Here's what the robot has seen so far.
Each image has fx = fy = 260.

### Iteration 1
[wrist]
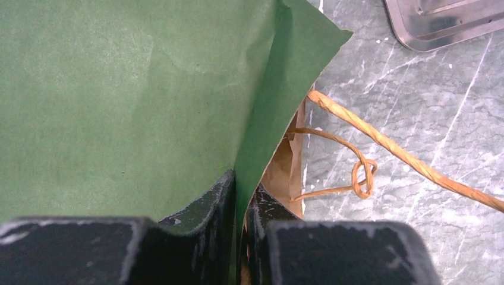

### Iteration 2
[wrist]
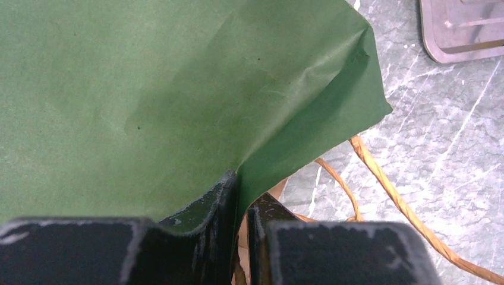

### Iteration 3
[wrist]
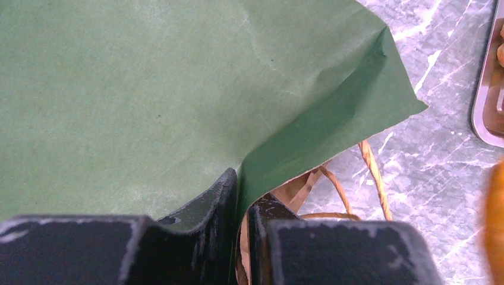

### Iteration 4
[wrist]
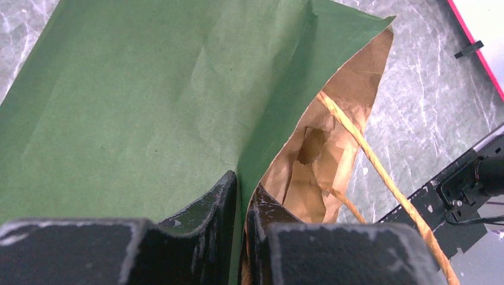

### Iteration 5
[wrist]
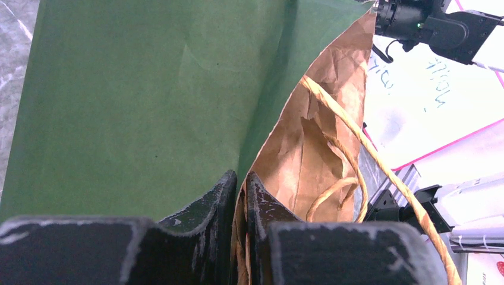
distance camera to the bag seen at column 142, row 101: 10.3 in
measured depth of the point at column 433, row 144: 23.6 in
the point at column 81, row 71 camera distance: 10.7 in
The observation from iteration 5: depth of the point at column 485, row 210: 15.8 in
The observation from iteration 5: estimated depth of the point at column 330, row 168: 8.0 in
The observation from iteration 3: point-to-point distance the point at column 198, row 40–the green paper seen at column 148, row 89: 2.5 in
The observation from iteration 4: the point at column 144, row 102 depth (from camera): 9.4 in
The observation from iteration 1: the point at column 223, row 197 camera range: 4.0 in
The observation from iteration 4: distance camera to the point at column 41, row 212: 9.0 in
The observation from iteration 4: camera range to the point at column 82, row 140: 9.0 in
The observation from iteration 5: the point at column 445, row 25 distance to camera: 13.3 in
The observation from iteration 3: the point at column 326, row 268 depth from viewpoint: 1.2 in
